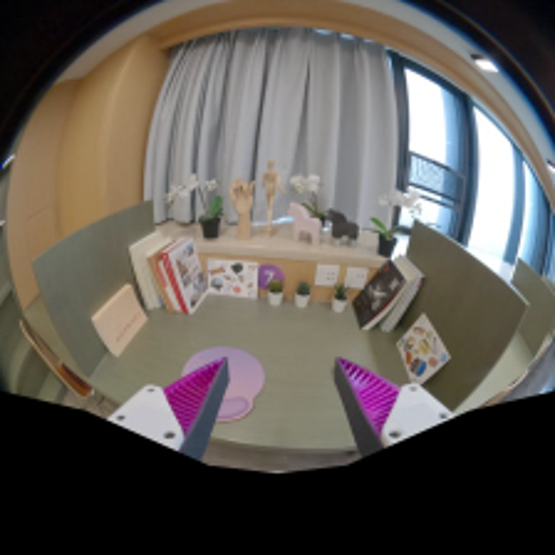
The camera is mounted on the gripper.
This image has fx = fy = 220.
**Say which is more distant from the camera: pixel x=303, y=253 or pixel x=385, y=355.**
pixel x=303, y=253

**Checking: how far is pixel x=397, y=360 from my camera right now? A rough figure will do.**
about 593 millimetres

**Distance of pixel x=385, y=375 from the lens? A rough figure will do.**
about 546 millimetres

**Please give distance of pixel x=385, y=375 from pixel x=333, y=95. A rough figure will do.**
about 1252 millimetres

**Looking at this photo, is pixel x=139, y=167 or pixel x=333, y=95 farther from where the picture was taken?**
pixel x=139, y=167

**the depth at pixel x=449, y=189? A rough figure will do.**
about 1058 millimetres

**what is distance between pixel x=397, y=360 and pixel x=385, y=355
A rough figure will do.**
about 49 millimetres

